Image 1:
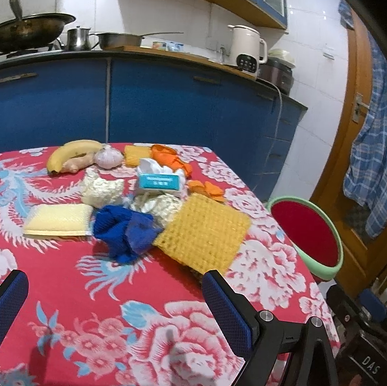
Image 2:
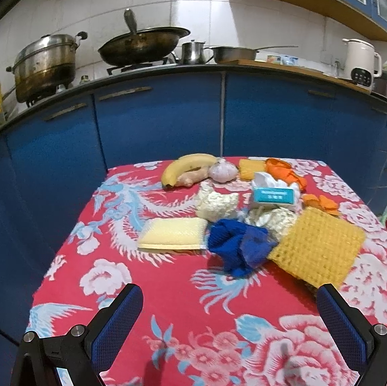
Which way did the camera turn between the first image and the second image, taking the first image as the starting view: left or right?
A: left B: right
A

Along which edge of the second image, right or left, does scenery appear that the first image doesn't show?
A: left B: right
A

